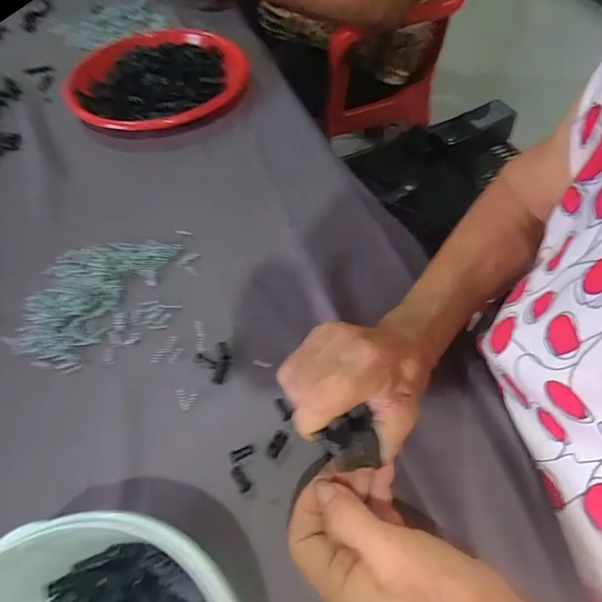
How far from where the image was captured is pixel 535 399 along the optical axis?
240 mm

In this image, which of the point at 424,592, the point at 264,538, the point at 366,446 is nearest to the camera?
the point at 424,592

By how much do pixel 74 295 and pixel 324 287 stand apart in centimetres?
22.1

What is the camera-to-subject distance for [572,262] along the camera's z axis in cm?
23.1

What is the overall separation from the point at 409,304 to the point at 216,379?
160mm

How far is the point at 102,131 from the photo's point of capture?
478mm

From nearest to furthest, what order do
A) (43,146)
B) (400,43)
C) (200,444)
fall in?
(200,444)
(43,146)
(400,43)

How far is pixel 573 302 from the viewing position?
0.712 ft

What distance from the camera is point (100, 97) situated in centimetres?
51.1

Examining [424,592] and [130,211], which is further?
[130,211]

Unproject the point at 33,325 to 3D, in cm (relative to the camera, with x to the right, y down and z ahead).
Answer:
(-22.5, 2.0, 34.6)

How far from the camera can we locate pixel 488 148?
0.69 meters

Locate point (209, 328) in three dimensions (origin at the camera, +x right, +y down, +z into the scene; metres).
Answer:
(-0.076, 0.023, 0.341)

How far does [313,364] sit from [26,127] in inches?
19.18

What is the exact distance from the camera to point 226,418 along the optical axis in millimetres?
310

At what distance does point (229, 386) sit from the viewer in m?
0.32

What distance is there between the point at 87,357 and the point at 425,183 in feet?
1.70

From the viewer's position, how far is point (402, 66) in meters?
0.77

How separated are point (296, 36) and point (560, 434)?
0.74 metres

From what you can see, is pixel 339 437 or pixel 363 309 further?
pixel 363 309

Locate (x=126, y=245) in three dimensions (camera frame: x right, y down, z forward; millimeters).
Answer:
(-166, -53, 391)

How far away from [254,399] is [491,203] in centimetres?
24.8
